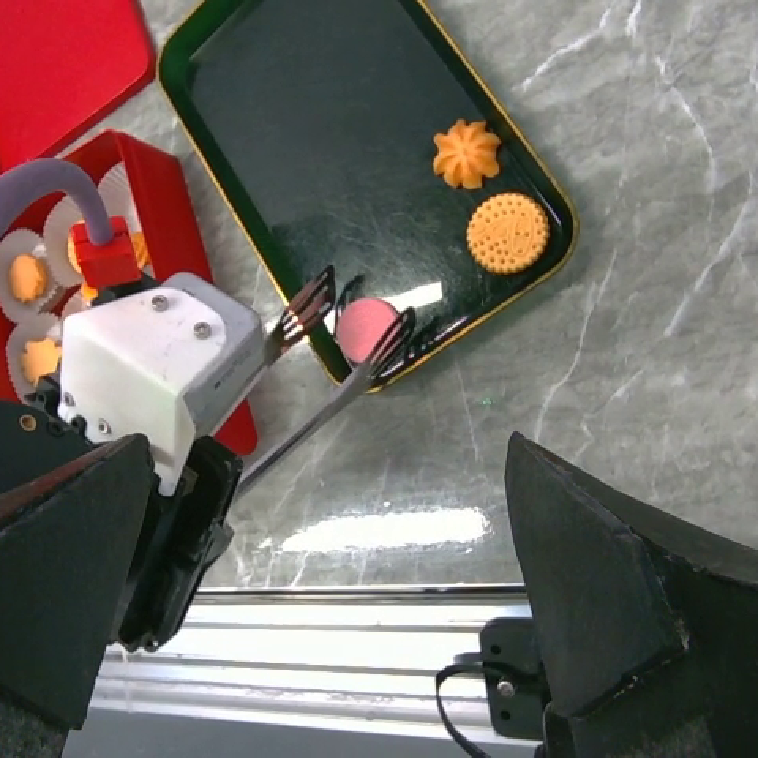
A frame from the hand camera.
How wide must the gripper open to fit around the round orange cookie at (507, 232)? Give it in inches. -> 1.9 inches
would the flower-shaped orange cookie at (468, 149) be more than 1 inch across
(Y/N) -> Y
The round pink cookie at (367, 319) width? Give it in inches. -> Something like 1.7 inches.
